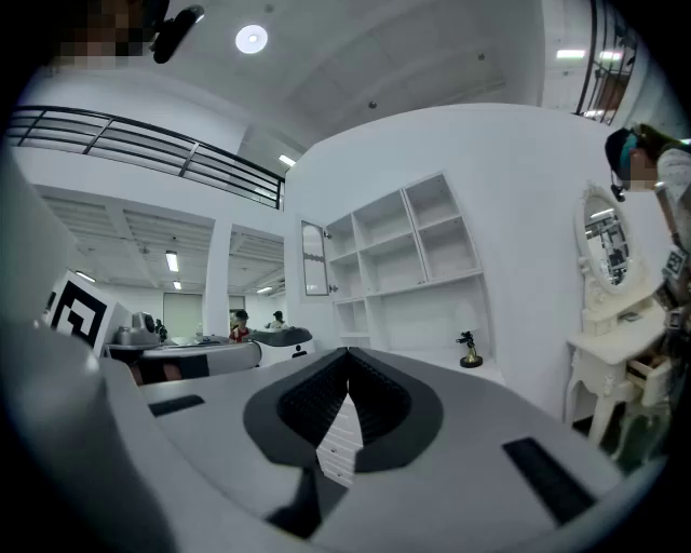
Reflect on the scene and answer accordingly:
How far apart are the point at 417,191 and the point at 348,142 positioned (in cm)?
146.3

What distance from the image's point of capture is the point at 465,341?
0.781 metres

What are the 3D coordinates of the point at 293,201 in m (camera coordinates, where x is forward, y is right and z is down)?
(2.475, -0.877, -1.158)

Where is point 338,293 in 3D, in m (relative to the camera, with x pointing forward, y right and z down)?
(1.348, -0.070, 0.175)

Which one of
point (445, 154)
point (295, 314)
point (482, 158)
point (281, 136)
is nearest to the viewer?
point (482, 158)

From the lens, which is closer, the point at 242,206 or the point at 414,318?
the point at 414,318

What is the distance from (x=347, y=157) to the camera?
5.756 ft

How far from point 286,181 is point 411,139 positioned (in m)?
2.469

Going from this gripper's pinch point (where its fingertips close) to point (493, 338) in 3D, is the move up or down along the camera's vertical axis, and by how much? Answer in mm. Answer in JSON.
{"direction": "down", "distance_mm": 323}

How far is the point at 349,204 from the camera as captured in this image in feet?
5.333

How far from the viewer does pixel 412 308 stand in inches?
44.60

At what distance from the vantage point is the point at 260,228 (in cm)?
234.8

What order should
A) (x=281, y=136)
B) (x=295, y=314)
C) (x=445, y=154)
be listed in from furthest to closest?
(x=281, y=136) → (x=295, y=314) → (x=445, y=154)

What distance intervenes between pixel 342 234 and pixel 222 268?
1.598m

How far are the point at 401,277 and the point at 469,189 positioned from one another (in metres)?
0.808

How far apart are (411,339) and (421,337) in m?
0.077

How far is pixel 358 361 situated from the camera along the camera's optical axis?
0.302 ft

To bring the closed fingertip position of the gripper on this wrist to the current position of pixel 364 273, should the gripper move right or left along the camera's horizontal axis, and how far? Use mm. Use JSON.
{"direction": "right", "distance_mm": 133}

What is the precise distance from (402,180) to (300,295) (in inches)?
48.81

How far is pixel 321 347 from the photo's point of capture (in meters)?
1.728

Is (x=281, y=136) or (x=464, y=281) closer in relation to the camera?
(x=464, y=281)

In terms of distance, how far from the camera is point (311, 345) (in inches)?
59.71

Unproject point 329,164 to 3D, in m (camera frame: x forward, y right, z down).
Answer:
(1.962, -0.229, -1.449)

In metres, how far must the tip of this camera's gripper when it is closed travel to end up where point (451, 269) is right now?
1.127

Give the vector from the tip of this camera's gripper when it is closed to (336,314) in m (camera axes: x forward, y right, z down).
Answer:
(1.172, -0.077, 0.288)

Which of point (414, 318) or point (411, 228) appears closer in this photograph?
point (411, 228)

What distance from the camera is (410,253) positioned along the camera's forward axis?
3.880 feet
